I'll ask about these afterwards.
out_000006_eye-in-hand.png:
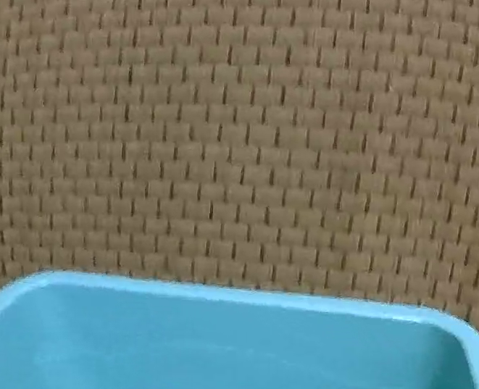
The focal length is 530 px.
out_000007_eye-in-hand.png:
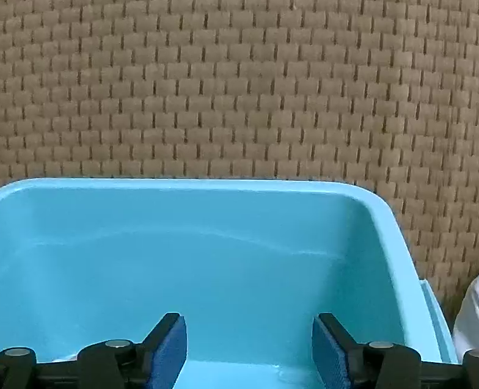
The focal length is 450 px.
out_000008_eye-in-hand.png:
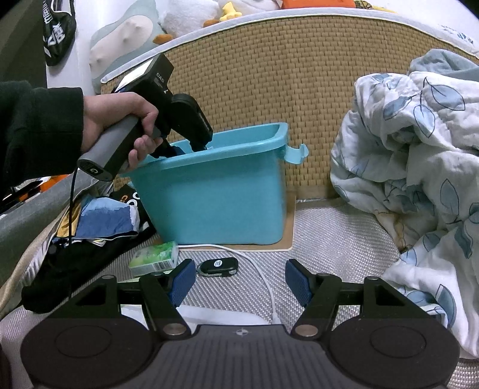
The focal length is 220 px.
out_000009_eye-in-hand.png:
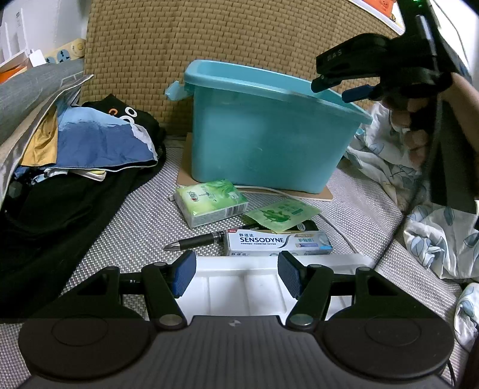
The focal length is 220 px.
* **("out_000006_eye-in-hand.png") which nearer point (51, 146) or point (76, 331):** point (76, 331)
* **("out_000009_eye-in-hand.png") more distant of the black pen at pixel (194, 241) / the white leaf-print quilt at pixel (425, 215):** the white leaf-print quilt
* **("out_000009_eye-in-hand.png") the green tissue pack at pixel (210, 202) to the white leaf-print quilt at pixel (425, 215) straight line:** 0.380 meters
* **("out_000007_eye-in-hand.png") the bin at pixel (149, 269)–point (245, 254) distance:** 0.067 meters
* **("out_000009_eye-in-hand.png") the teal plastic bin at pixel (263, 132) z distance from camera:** 0.266 meters
